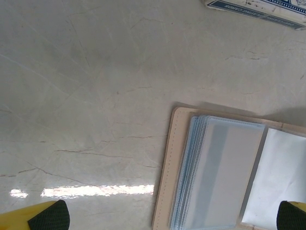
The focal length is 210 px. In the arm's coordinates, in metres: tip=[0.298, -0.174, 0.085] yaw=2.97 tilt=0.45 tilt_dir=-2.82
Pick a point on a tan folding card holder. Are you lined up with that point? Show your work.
Tan folding card holder: pixel (215, 175)
Spot straight below the gripper: (135, 160)
Error right in the picture ≈ 0.060 m
Error up in the picture ≈ -0.018 m
Picture right, in the arm's axes = (cos(yaw), sin(yaw)) = (cos(2.97), sin(2.97)) = (-0.985, 0.171)
Picture up, in the arm's axes = (-sin(yaw), cos(yaw)) = (-0.171, -0.985)
Move = error right × picture right + error up × picture up = 0.060 × (-0.985, 0.171) + (-0.018) × (-0.171, -0.985) = (-0.056, 0.028) m
Goal = tip + move = (0.298, -0.174) + (-0.056, 0.028) = (0.242, -0.146) m
Length of the move = √((-0.056)² + 0.028²) = 0.063 m
Lined up (within 0.02 m)? 0.063 ≥ 0.02, so no
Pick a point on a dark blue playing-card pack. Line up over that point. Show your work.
Dark blue playing-card pack: pixel (267, 8)
Spot straight below the gripper: (135, 160)
Error right in the picture ≈ 0.086 m
Error up in the picture ≈ 0.100 m
Picture right, in the arm's axes = (cos(yaw), sin(yaw)) = (cos(2.97), sin(2.97)) = (-0.985, 0.171)
Picture up, in the arm's axes = (-sin(yaw), cos(yaw)) = (-0.171, -0.985)
Move = error right × picture right + error up × picture up = 0.086 × (-0.985, 0.171) + 0.100 × (-0.171, -0.985) = (-0.102, -0.084) m
Goal = tip + move = (0.298, -0.174) + (-0.102, -0.084) = (0.196, -0.258) m
Length of the move = √((-0.102)² + (-0.084)²) = 0.132 m
Lined up before the move (within 0.02 m)? 0.132 ≥ 0.02, so no
